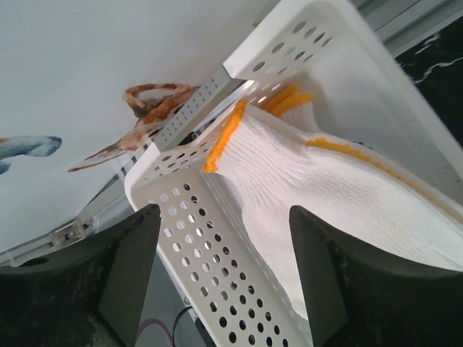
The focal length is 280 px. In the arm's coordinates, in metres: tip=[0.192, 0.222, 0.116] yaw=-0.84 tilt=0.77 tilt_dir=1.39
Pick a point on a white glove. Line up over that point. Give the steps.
White glove: at (311, 188)
Spot straight below the gripper: (275, 177)
Error right in the image ≈ 0.025 m
Error up in the image ≈ -0.006 m
Image right, in the arm's axes = (cos(yaw), sin(yaw)) = (cos(-0.84), sin(-0.84)) = (0.667, -0.745)
Image up, in the arm's axes = (-sin(yaw), cos(yaw)) = (0.745, 0.667)
Move = error right × image right + error up × image up = 0.025 × (0.667, -0.745) + (-0.006) × (0.745, 0.667) = (0.012, -0.023) m
Target = tip + move = (0.192, 0.222) + (0.012, -0.023) = (0.204, 0.199) m
Length of the move = √(0.012² + (-0.023)²) = 0.026 m
Lined up before the move (within 0.02 m)? 0.026 ≥ 0.02, so no
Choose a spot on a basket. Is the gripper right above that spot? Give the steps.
Basket: at (218, 268)
Spot straight below the gripper: (275, 177)
Error right in the image ≈ -0.053 m
Error up in the image ≈ -0.098 m
Image right, in the arm's axes = (cos(yaw), sin(yaw)) = (cos(-0.84), sin(-0.84)) = (0.667, -0.745)
Image up, in the arm's axes = (-sin(yaw), cos(yaw)) = (0.745, 0.667)
Move = error right × image right + error up × image up = -0.053 × (0.667, -0.745) + (-0.098) × (0.745, 0.667) = (-0.108, -0.026) m
Target = tip + move = (0.192, 0.222) + (-0.108, -0.026) = (0.084, 0.196) m
Length of the move = √((-0.108)² + (-0.026)²) = 0.111 m
Lined up (within 0.02 m)? 0.111 ≥ 0.02, so no
